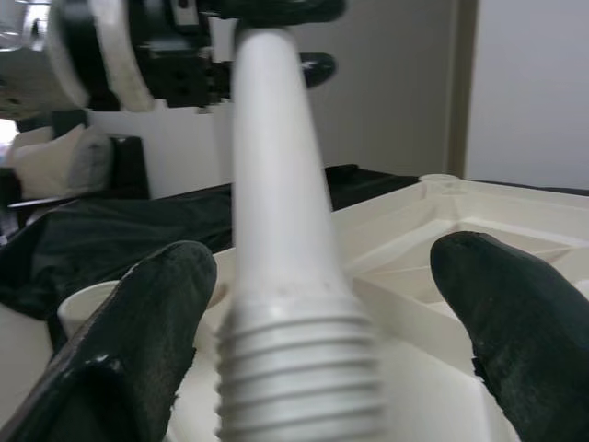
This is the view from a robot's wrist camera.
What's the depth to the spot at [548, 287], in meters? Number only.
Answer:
0.068
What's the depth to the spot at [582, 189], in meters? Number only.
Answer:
0.519
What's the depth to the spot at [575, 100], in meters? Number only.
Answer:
0.501
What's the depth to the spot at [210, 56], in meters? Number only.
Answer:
0.184
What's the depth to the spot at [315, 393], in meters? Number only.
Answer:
0.072
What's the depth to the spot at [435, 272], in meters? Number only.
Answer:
0.098
